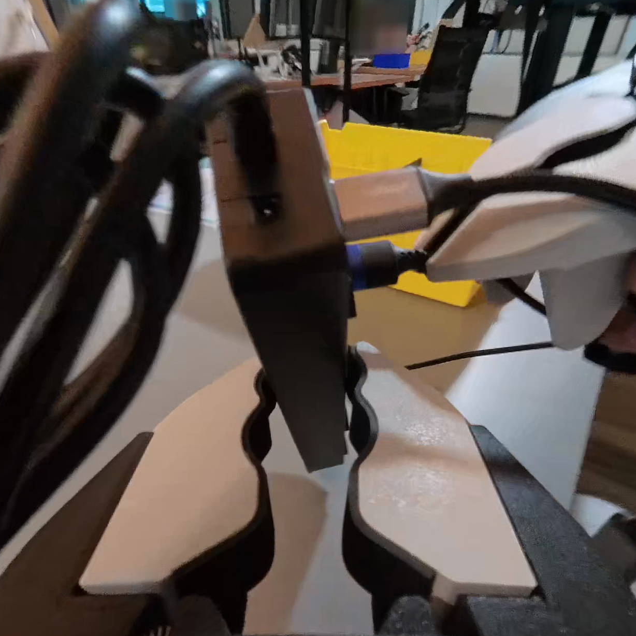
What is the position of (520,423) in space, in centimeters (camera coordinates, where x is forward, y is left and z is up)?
(25.9, -12.8, -6.9)

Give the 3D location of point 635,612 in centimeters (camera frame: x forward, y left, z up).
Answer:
(5.5, -4.6, -4.3)

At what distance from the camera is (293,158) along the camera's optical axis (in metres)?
0.075

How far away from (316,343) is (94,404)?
0.044m

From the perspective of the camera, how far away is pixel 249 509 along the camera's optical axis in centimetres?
7.0

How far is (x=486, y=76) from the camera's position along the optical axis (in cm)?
488.0

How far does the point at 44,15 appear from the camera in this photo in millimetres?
413

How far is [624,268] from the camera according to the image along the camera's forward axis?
0.430 ft

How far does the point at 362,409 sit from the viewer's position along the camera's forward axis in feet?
0.323

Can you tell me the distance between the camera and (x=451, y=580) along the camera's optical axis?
5.8 cm

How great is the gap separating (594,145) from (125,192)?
0.473ft

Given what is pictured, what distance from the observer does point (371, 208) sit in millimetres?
104

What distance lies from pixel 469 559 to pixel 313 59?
477.0 centimetres

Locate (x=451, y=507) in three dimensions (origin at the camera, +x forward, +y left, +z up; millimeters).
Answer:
(72, -24, -35)

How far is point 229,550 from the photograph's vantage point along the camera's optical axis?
0.063 m
